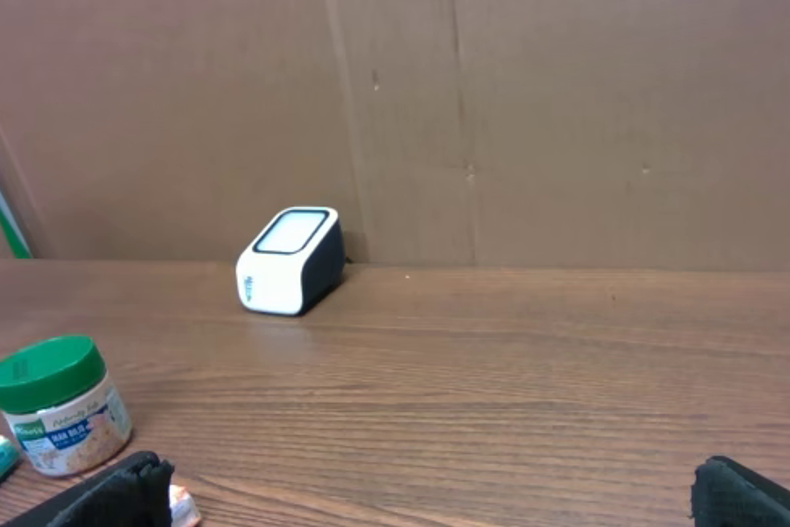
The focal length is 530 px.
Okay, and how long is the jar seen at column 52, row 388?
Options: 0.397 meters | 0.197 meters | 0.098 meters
0.098 meters
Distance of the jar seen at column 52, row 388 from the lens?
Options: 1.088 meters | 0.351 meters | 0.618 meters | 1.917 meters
0.351 meters
